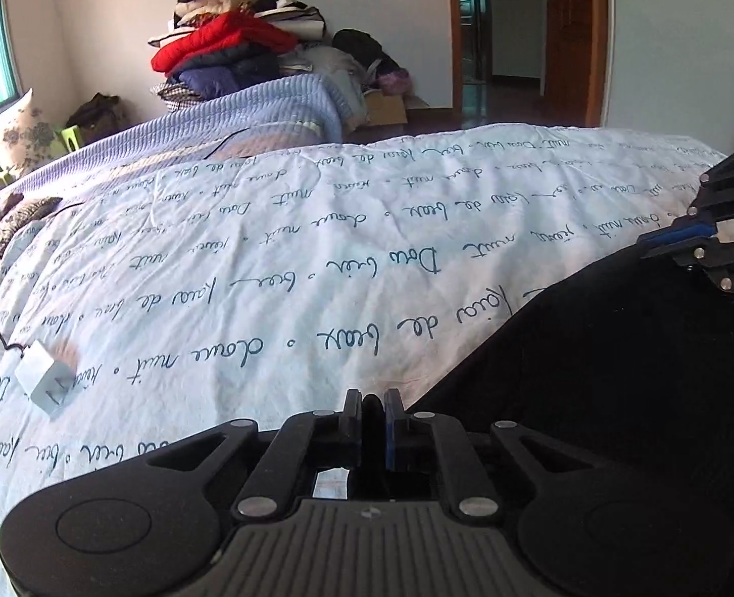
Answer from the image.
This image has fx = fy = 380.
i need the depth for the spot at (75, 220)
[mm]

~426 mm.

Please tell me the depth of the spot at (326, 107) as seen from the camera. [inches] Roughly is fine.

~34 in.

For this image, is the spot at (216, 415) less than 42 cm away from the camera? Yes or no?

Yes.

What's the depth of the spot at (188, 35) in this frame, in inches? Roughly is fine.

~53 in.

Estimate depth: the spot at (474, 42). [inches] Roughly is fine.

~135 in.

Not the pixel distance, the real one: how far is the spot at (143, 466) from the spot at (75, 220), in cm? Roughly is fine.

~55 cm.

